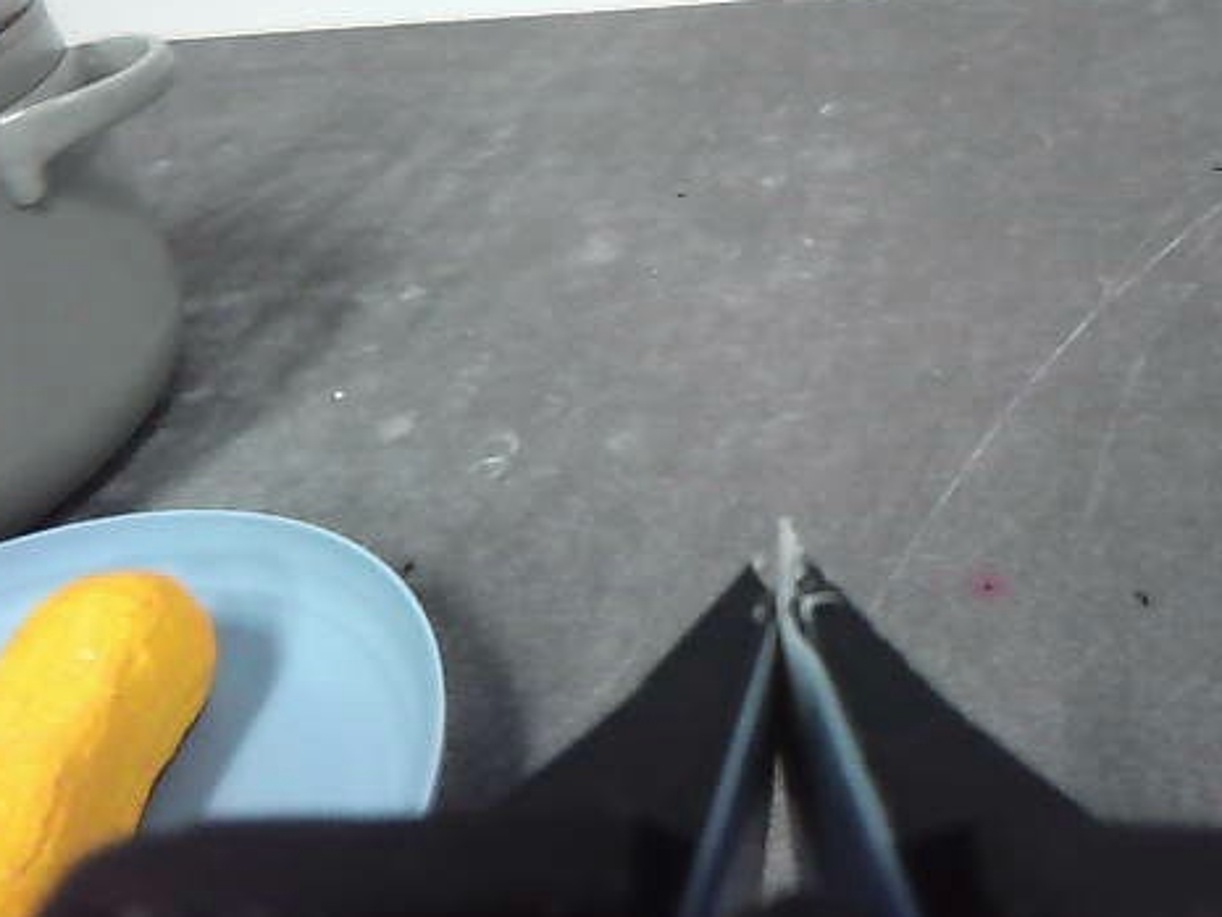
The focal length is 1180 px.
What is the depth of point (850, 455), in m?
0.354
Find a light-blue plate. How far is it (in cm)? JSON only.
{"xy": [327, 705], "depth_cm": 28.4}
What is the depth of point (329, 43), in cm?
77.5
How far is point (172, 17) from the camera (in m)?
0.802
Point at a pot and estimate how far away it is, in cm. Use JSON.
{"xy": [53, 285], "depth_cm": 33.9}
